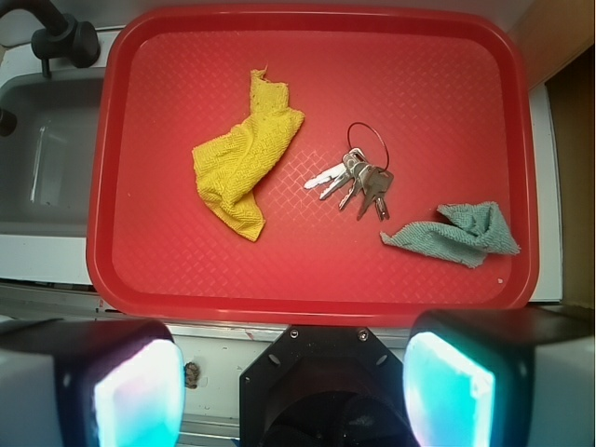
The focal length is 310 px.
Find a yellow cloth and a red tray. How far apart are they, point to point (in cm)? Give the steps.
Yellow cloth: pixel (244, 163), depth ≈ 27.4 cm
Red tray: pixel (307, 290), depth ≈ 29.0 cm
Gap in the image plane ≈ 13.0 cm
Depth gap = 29.0 - 27.4 = 1.6 cm
Distance = √(gap in the image plane² + depth gap²) = √(13.0² + 1.6²) = 13.1 cm
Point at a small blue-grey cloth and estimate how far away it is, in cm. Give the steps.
Location: (461, 234)
Edges: (383, 241), (510, 233)
Span in pixels = √((510 - 383)² + (241 - 233)²) = 127 px
True span ≈ 11.0 cm
Distance = focal length · true span / span in pixels = 310 · 11.0 / 127 = 26.9 cm
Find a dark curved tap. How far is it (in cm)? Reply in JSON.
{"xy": [56, 32], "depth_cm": 29.8}
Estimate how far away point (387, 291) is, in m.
0.289
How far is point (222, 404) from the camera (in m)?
0.293
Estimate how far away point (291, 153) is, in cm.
30.1
